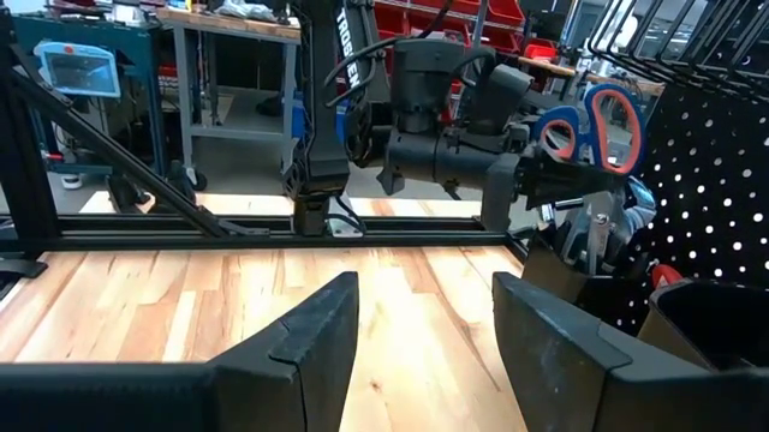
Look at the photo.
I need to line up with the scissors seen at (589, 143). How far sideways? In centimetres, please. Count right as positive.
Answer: 16.7
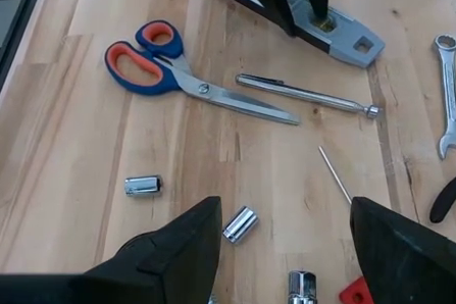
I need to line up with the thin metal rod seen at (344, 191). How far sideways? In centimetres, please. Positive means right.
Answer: 5.8
